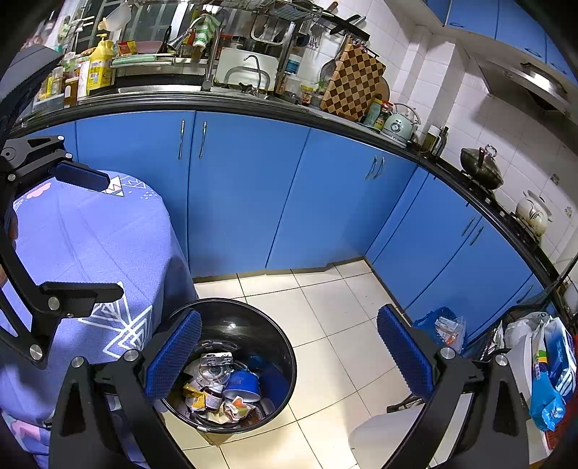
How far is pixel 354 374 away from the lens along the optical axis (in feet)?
2.703

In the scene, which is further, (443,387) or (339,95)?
(339,95)

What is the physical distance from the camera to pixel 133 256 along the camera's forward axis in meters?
0.275

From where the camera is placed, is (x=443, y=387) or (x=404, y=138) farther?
(x=404, y=138)

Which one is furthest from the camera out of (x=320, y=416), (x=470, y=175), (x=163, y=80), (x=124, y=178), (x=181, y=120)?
(x=470, y=175)

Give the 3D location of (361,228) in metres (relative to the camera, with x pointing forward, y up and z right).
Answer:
(1.185, 0.090, 0.400)

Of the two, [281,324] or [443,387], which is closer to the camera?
[443,387]

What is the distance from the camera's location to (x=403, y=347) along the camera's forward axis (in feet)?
0.264

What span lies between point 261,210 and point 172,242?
52.3 centimetres

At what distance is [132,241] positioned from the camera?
0.293 m

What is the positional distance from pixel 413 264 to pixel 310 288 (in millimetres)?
596

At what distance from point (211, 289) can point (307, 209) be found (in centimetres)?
56.4

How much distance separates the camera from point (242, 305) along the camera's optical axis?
0.351 metres

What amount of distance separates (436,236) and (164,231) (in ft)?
3.775

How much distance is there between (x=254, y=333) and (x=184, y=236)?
52.9 centimetres

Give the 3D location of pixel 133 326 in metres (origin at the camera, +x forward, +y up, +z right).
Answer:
(0.201, -0.096, -0.183)

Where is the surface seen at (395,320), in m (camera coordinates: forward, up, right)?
(0.090, -0.035, 0.050)

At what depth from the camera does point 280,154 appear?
69.8 centimetres

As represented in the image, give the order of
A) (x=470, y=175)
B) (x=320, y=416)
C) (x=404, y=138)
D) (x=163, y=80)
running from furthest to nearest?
1. (x=404, y=138)
2. (x=470, y=175)
3. (x=163, y=80)
4. (x=320, y=416)

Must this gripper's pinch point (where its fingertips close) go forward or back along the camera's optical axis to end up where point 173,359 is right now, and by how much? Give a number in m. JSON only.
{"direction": "back", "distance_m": 0.056}

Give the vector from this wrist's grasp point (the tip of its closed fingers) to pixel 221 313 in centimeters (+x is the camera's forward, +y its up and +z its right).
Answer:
(23.5, -8.4, -11.8)

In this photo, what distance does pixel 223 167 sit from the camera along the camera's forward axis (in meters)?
0.644

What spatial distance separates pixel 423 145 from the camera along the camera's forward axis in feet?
3.982

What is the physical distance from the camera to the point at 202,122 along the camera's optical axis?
0.516 m

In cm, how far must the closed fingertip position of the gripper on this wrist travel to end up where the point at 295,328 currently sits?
88.0

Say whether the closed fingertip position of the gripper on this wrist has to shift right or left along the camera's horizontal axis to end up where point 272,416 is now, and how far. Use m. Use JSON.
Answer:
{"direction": "left", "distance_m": 0.022}

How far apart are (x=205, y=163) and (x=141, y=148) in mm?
208
